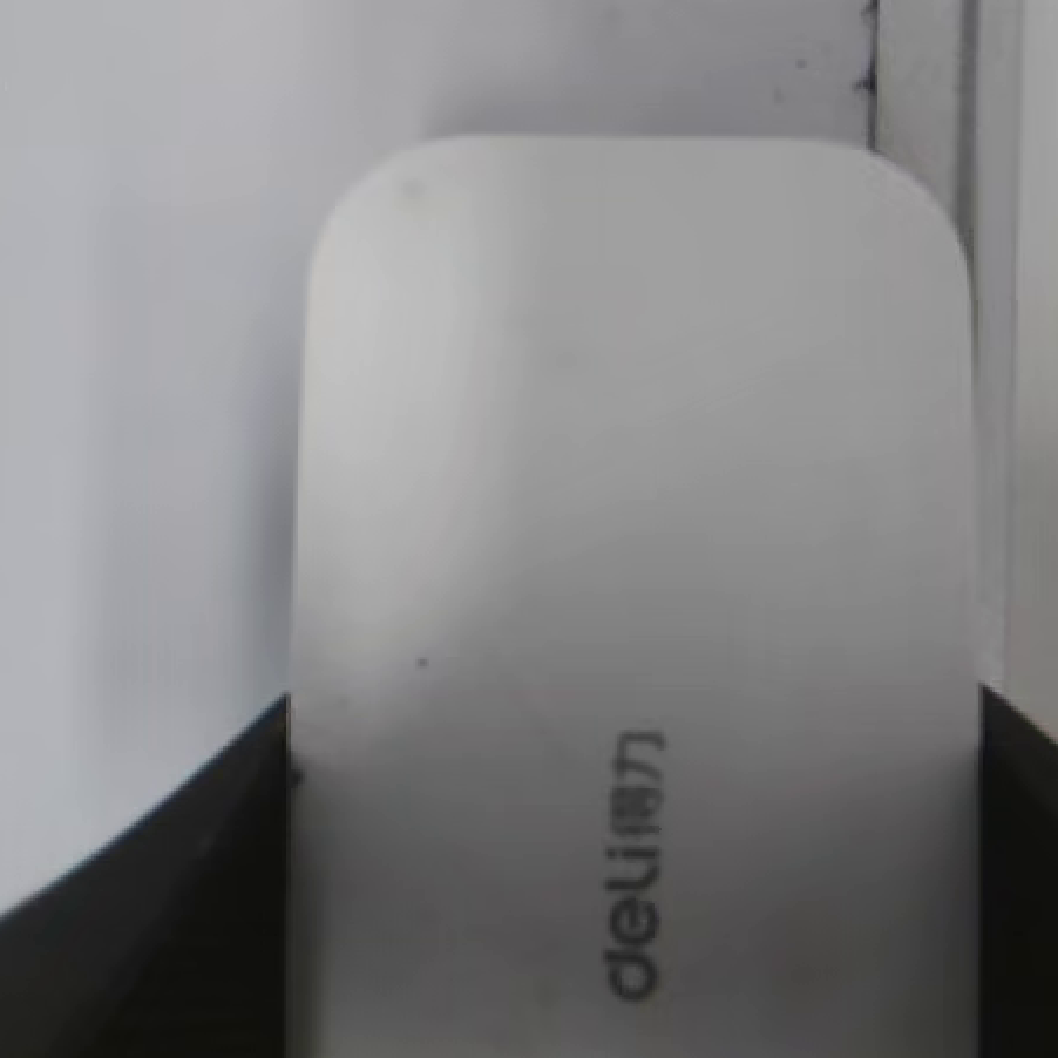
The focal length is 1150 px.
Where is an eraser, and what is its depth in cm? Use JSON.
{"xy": [639, 514], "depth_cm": 10.5}
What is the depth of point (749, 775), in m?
0.102
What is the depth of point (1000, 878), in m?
0.098
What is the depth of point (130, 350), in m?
0.149
